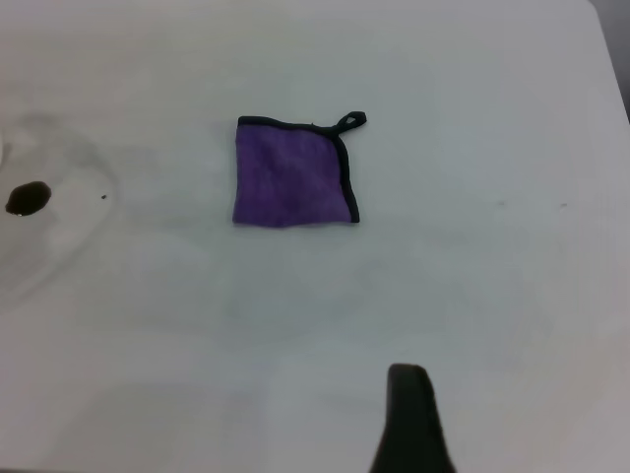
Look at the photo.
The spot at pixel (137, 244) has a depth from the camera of 21.2 inches.
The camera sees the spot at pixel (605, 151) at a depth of 23.6 inches.
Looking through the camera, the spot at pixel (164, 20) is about 27.2 inches away.
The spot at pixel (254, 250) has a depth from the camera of 21.1 inches.
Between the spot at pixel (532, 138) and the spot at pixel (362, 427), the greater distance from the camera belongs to the spot at pixel (532, 138).
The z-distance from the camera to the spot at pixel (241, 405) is 18.3 inches.
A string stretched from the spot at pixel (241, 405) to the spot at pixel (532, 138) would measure 15.2 inches.
